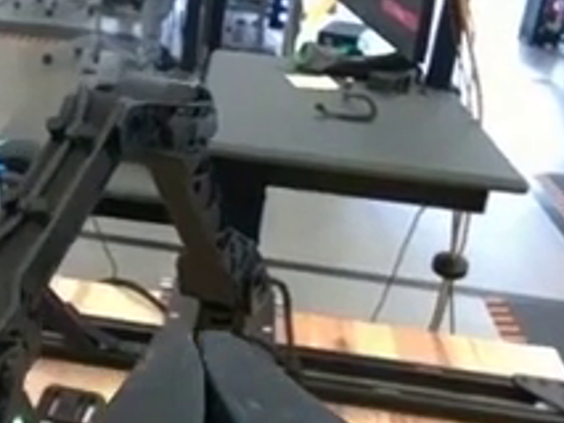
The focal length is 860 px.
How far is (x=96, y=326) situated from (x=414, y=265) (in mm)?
2493

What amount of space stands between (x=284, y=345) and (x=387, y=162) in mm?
360

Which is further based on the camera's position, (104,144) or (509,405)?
(509,405)

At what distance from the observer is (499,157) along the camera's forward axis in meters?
1.326

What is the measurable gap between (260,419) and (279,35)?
5.602 metres

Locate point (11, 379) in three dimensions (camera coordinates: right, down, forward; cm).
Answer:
(-15.8, 9.9, 48.2)

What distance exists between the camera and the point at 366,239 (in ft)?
11.467

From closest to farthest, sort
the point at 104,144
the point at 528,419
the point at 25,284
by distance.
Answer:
1. the point at 25,284
2. the point at 104,144
3. the point at 528,419

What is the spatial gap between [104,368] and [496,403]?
417 millimetres

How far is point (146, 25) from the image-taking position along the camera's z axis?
197.88 inches

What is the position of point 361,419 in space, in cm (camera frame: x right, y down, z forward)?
(7.7, 21.4, 91.2)

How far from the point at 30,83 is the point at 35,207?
4.242 meters

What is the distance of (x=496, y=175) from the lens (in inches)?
48.90

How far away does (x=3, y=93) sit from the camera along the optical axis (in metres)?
4.267

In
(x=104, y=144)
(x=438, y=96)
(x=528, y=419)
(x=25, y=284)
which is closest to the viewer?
(x=25, y=284)

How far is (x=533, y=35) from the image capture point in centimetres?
651.7

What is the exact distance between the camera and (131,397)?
0.082 meters

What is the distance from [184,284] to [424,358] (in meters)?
0.324

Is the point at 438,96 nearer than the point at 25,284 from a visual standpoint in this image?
No

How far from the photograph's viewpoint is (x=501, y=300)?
3.202 meters

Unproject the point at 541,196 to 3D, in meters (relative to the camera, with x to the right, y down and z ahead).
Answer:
(1.171, -0.065, 4.281)

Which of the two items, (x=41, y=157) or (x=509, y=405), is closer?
(x=41, y=157)

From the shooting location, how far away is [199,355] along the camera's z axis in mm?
96
